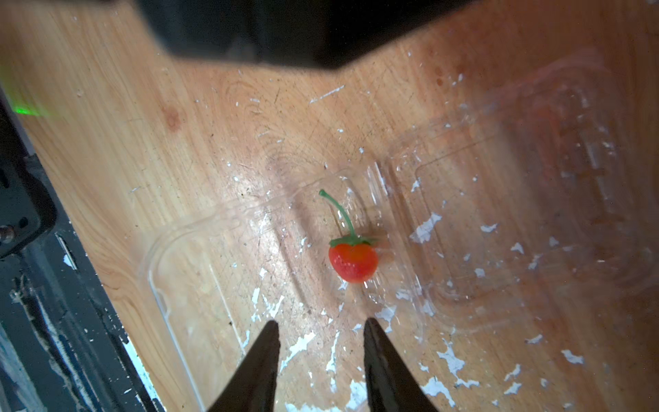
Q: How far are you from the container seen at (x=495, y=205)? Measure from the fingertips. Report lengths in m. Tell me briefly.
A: About 0.110 meters.
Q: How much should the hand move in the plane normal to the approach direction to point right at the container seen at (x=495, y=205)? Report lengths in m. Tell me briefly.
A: The gripper should go 0.093 meters right and 0.030 meters up.
